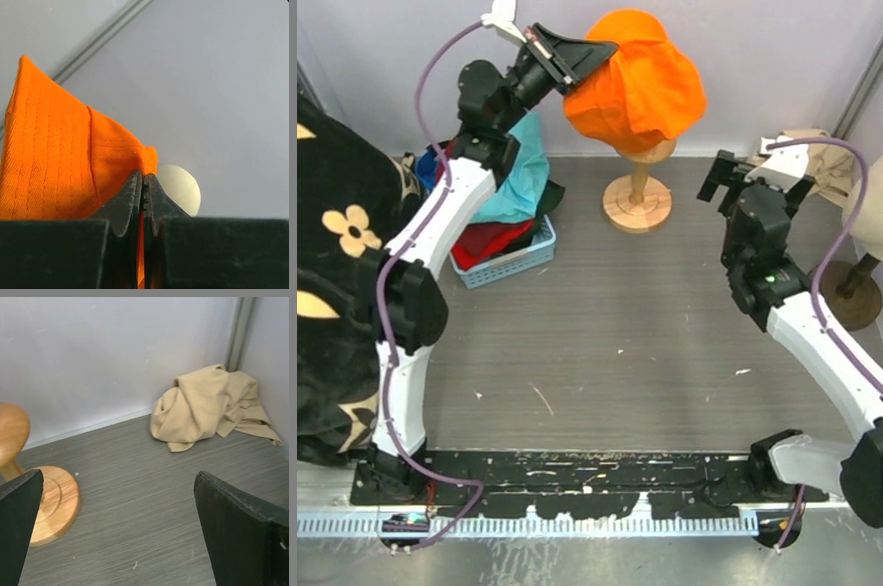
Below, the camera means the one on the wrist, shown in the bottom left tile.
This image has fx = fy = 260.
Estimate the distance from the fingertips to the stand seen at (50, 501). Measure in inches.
Measured at the fingertips, my distance to the stand seen at (50, 501) is 13.8 inches.
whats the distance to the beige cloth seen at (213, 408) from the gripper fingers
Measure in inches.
The beige cloth seen at (213, 408) lies roughly 15.8 inches from the fingertips.
